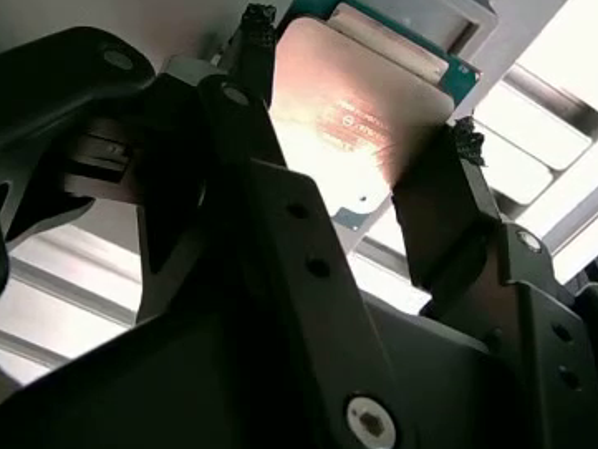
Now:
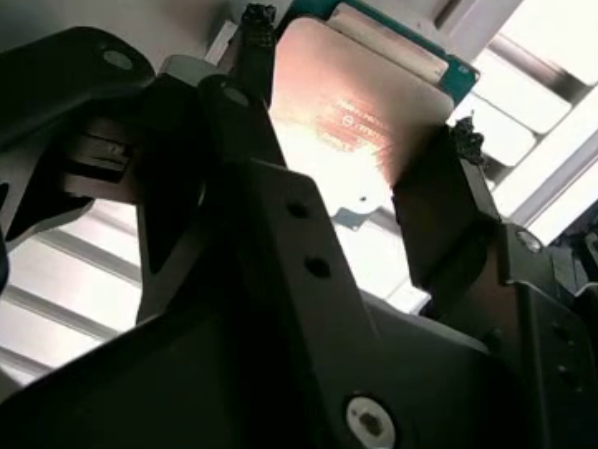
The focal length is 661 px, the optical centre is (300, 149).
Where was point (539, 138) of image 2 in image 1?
[556, 174]
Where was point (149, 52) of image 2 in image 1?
hidden
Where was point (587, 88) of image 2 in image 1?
out of view
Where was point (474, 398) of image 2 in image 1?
on the gripper
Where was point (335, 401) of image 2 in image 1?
on the gripper
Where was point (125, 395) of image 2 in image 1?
on the gripper
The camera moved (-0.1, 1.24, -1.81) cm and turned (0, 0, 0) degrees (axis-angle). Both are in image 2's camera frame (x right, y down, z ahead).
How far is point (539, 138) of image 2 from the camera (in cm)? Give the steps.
In image 1: (556, 174)
Lens distortion: small
Without the rotation = (556, 174) rotated by (0, 0, 0) degrees = (556, 174)
Shift in y = 174 − 138 = 36 px
Pixels from centre = 174 − 149 = 25 px
Depth = (focal length × move down − pixels from centre × move ahead) / shift = (661 × 1.24 − 25 × (-1.81)) / 36 = (819.64 − (-45.25)) / 36 = 864.89 / 36 = 24.0 cm
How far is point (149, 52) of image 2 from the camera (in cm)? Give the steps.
In image 1: hidden, so can't triangulate
Depth ≈ 21.2 cm
